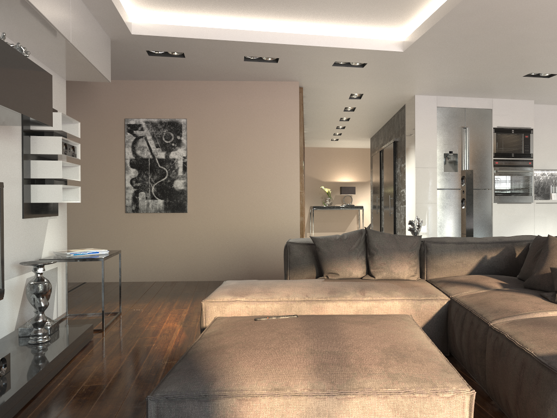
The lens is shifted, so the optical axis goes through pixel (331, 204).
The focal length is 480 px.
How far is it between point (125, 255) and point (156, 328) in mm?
2518

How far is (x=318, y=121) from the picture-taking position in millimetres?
9051

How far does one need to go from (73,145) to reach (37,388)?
2217 millimetres

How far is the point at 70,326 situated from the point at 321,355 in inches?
97.3

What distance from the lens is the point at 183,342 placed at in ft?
11.0

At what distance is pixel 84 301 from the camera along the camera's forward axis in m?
4.76

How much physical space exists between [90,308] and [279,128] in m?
2.95

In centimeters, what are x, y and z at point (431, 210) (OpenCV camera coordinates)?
(144, 9, 687)

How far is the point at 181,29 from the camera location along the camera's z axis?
14.4 feet

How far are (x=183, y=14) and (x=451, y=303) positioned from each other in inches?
135

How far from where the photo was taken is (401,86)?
632 centimetres

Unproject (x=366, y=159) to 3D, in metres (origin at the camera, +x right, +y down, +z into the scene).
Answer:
(1.02, -1.28, 13.60)

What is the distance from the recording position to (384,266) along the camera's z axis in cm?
342

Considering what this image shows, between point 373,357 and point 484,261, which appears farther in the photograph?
point 484,261

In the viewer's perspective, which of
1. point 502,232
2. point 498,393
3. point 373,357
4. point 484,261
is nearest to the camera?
point 373,357

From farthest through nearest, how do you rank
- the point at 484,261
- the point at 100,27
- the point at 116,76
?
the point at 116,76
the point at 100,27
the point at 484,261

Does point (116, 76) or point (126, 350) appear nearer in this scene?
point (126, 350)

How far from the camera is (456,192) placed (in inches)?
273

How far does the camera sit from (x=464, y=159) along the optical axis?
7020 mm

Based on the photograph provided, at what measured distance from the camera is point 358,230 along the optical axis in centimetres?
363

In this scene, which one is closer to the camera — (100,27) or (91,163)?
(100,27)

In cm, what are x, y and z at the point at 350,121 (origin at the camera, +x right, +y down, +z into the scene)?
(36, -156, 900)

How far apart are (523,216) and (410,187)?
68.9 inches
